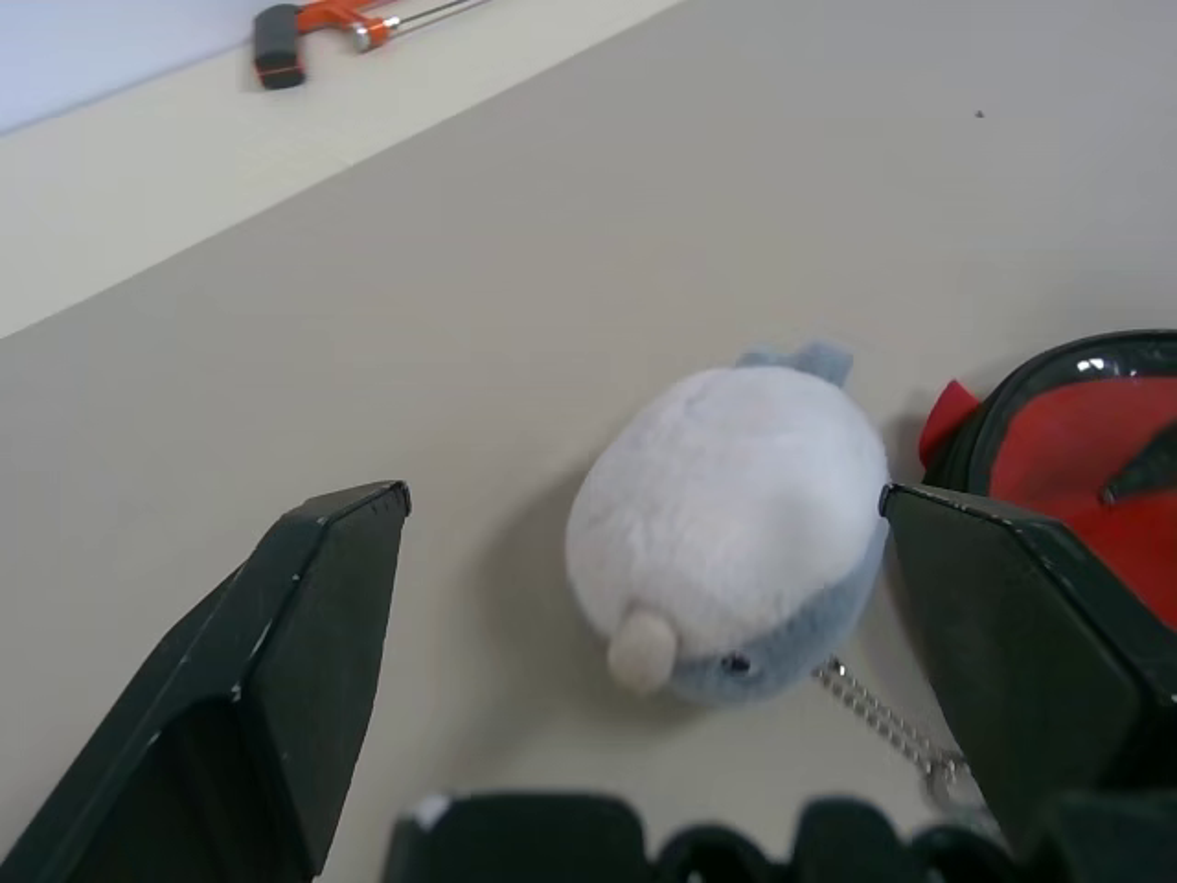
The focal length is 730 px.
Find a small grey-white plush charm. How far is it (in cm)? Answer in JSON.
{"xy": [729, 532], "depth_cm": 13.5}
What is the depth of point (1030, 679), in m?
0.07
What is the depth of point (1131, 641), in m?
0.06
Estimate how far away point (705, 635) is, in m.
0.14
